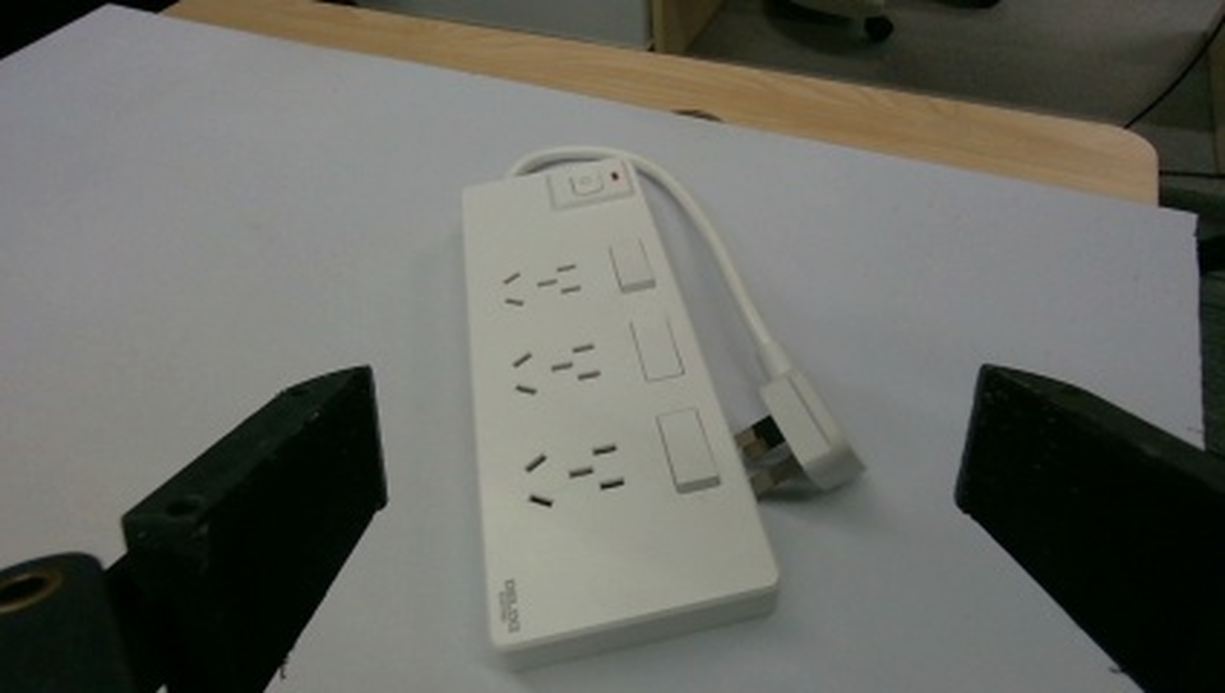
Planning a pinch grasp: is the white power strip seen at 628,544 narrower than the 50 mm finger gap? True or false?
False
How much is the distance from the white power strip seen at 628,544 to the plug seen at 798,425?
65 mm
